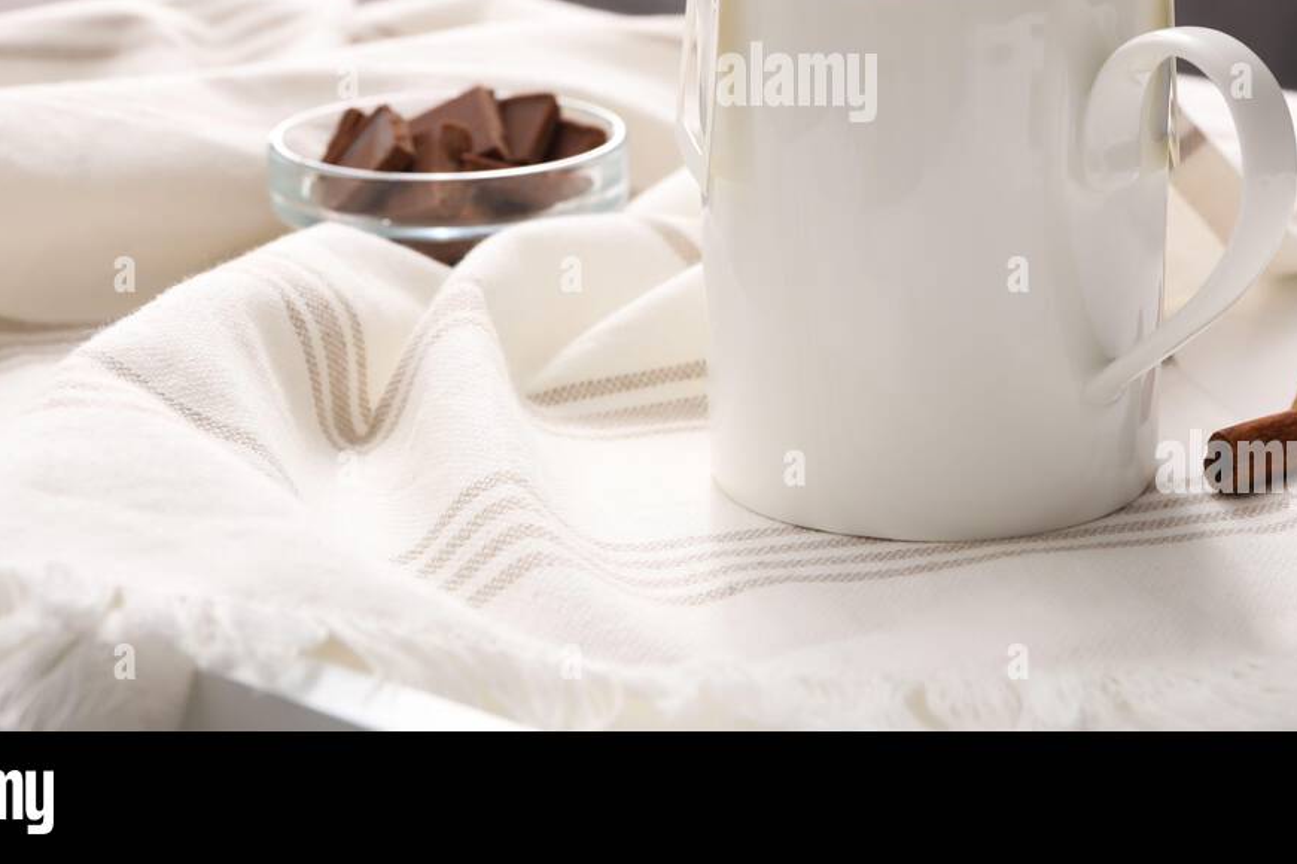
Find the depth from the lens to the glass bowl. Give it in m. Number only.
0.676

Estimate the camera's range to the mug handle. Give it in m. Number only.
0.522

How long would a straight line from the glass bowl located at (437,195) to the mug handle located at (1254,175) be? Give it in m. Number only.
0.223

